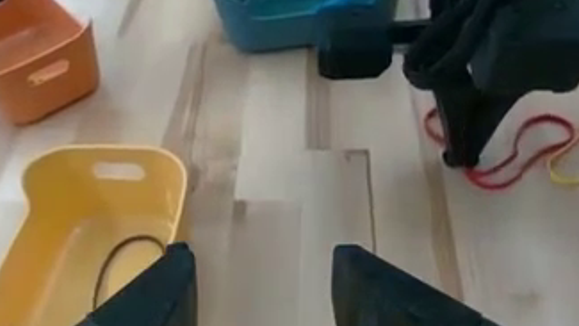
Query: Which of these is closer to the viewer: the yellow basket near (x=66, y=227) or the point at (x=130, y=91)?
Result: yellow basket near (x=66, y=227)
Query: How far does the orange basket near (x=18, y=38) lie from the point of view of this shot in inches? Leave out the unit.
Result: 20.3
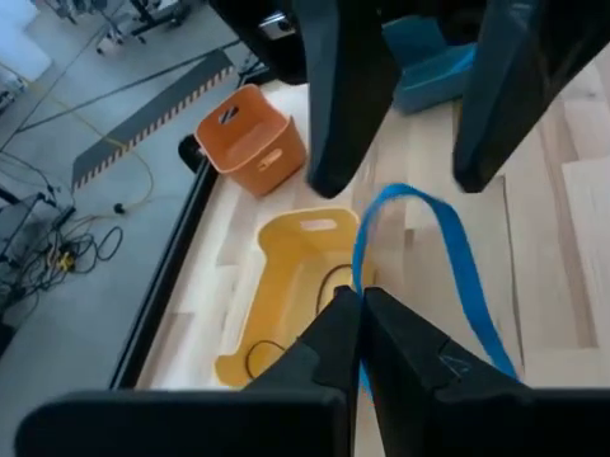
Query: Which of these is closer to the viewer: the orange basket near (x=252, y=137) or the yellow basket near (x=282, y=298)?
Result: yellow basket
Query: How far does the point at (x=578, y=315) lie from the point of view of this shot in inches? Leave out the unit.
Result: 10.2
